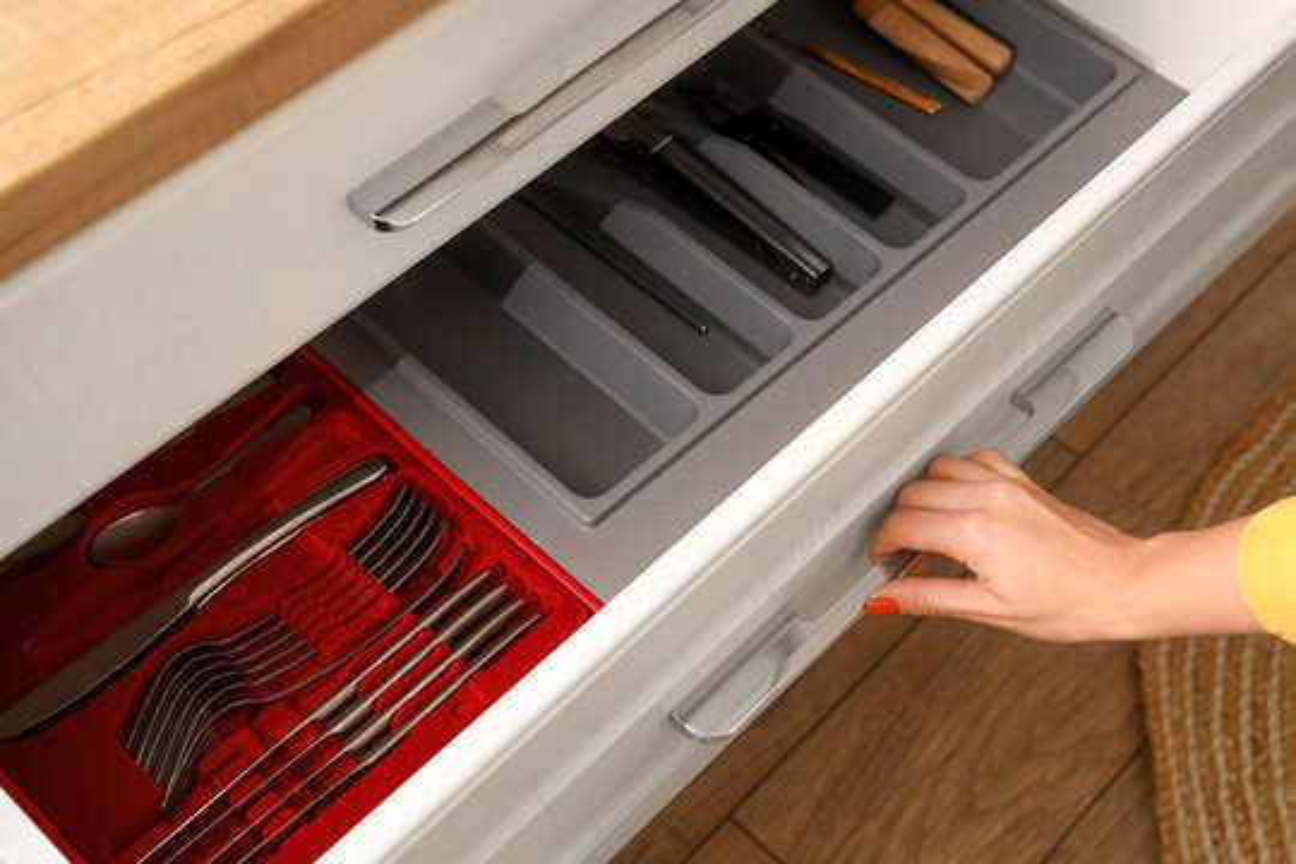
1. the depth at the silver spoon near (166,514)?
1.131 m
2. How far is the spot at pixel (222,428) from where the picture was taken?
1.167 m
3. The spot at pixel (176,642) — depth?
1.106 m
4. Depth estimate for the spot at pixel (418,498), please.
1.138 m
